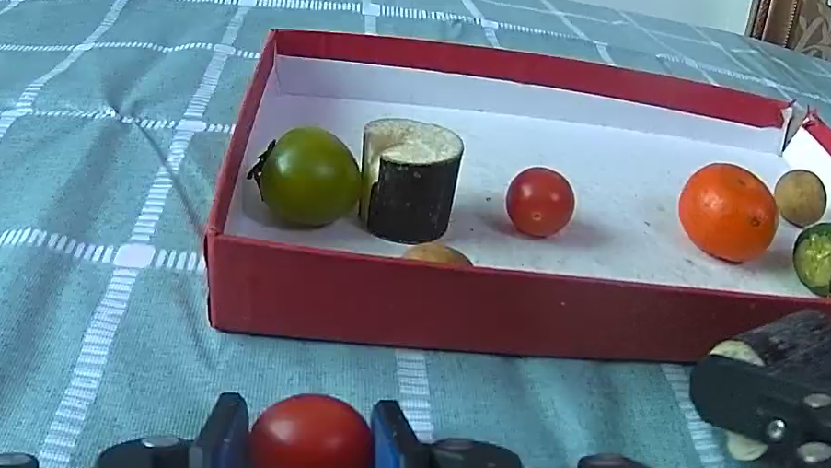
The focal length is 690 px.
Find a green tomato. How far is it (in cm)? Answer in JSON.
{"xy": [305, 172], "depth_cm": 23.6}
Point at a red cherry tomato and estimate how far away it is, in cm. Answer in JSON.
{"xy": [311, 447], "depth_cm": 14.1}
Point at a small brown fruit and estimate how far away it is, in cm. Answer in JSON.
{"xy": [796, 193], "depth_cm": 27.8}
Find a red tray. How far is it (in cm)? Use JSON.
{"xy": [622, 285], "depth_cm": 18.1}
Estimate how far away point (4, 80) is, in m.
0.349
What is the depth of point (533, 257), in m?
0.246
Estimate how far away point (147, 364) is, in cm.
19.0
